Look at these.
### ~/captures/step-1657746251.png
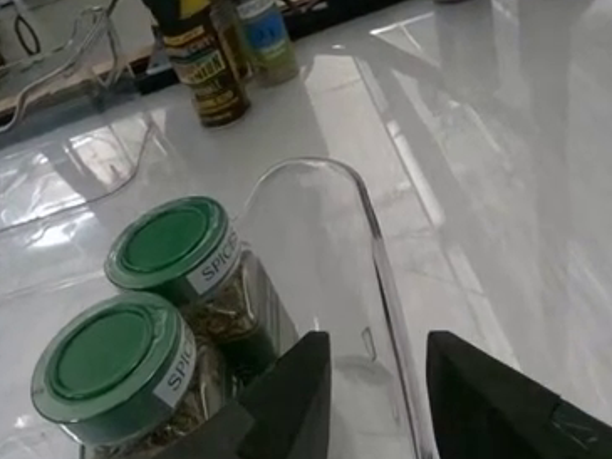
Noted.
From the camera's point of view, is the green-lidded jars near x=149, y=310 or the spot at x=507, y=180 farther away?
spot at x=507, y=180
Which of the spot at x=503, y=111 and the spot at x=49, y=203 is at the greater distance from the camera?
spot at x=49, y=203
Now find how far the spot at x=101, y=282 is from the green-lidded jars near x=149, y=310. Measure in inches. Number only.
9.2
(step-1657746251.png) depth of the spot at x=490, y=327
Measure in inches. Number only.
9.8
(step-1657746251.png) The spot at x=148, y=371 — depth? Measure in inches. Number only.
5.6
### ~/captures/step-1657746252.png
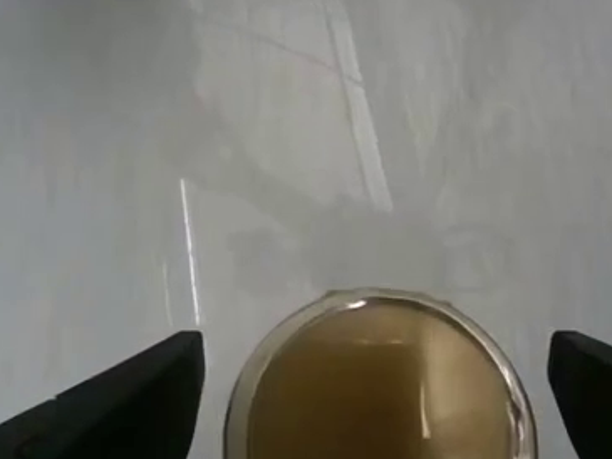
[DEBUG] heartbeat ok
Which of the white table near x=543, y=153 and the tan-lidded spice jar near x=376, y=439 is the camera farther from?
white table
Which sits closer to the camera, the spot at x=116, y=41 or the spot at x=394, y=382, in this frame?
spot at x=394, y=382
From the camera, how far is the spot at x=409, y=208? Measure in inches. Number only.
9.0
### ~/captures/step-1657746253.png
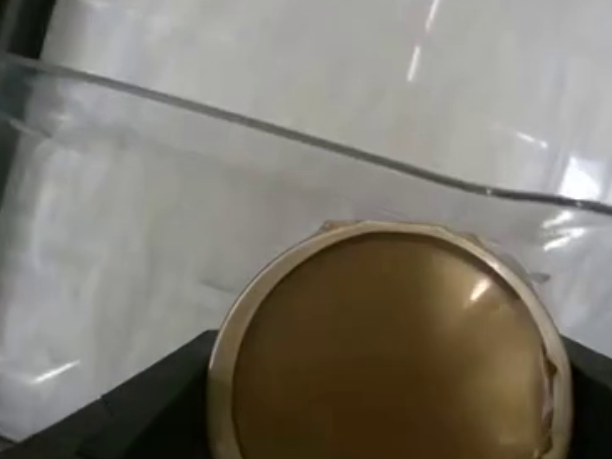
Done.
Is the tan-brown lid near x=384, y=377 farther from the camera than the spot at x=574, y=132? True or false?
False
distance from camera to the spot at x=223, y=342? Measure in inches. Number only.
3.5
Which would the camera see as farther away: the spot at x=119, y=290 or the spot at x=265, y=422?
spot at x=119, y=290
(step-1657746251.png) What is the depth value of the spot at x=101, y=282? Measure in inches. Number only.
14.7
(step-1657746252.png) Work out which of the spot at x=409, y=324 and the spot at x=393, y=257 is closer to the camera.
spot at x=409, y=324
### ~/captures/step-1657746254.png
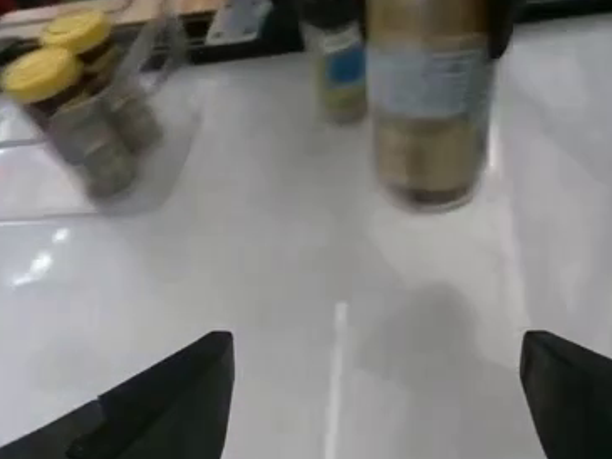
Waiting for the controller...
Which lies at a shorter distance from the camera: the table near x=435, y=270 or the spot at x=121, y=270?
table near x=435, y=270
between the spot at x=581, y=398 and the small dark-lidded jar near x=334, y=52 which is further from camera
small dark-lidded jar near x=334, y=52
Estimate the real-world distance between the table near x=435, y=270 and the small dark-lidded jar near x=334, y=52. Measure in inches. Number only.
7.0
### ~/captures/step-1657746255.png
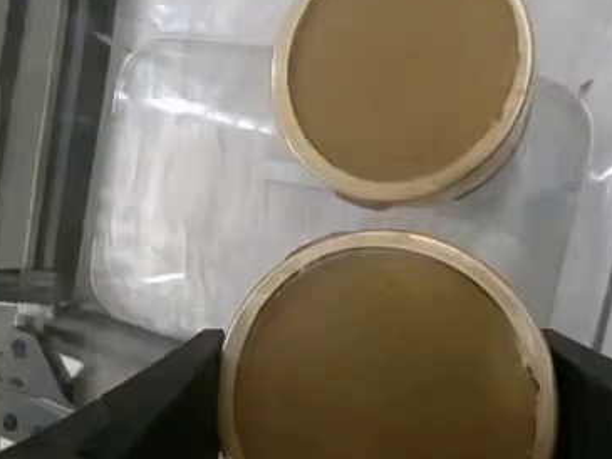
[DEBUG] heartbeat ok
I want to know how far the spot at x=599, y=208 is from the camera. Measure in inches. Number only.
8.2
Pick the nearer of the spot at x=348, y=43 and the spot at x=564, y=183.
spot at x=348, y=43
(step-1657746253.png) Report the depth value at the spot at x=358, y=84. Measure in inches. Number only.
8.9
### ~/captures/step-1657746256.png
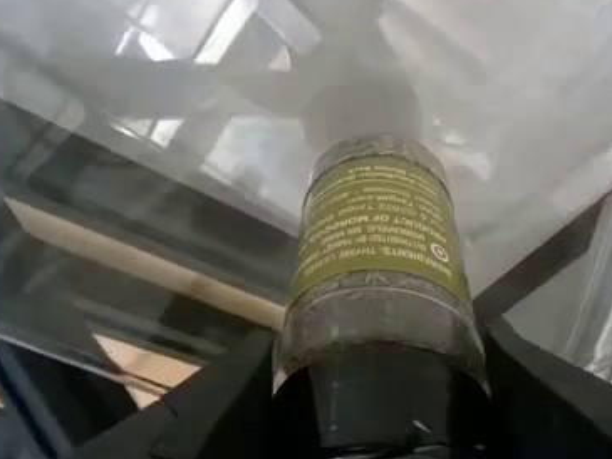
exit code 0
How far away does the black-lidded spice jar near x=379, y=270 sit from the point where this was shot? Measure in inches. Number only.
4.4
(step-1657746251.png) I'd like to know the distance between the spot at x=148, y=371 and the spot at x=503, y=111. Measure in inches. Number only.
12.6
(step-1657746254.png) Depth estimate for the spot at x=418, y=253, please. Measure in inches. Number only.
13.8
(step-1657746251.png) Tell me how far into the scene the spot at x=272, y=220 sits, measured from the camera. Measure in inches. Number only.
14.4
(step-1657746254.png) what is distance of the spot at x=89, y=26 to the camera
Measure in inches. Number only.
15.7
